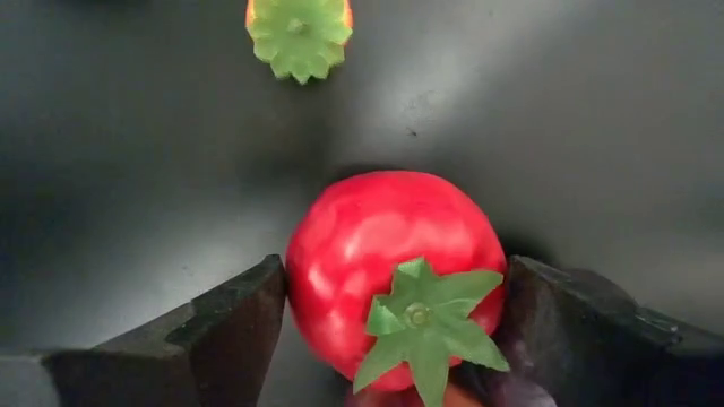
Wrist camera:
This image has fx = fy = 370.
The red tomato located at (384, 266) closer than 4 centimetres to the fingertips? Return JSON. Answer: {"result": true}
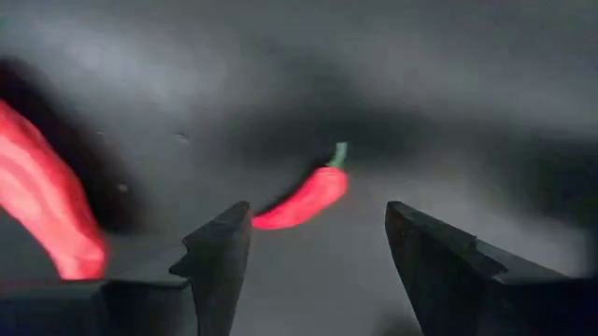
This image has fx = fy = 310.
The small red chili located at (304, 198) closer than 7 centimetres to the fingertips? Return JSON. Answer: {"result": true}
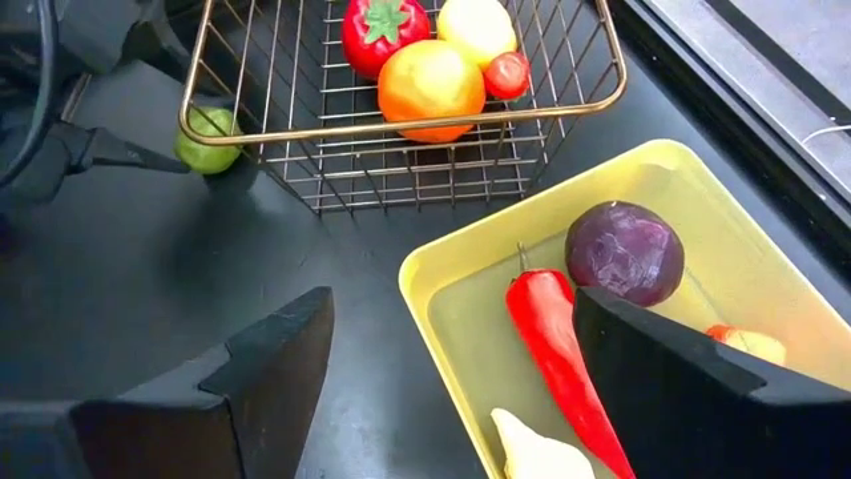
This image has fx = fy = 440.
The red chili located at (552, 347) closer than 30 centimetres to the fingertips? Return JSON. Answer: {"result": true}
